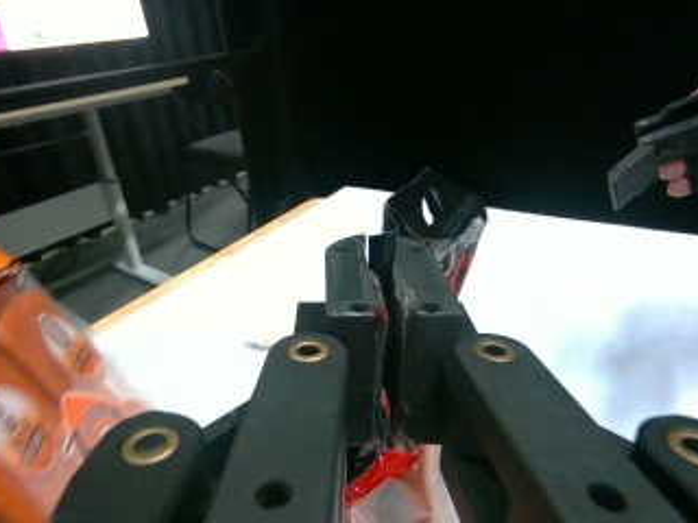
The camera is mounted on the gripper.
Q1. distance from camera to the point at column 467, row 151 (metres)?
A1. 1.32 m

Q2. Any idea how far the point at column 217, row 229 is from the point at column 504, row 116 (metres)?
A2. 1.45 m

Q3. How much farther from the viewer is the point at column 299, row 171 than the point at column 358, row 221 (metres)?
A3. 1.01 m

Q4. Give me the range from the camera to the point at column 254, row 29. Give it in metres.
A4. 1.48 m

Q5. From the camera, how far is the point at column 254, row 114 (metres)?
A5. 1.56 m

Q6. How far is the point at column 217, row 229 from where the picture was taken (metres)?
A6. 2.23 m

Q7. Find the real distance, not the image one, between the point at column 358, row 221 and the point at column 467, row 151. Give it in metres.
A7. 0.77 m

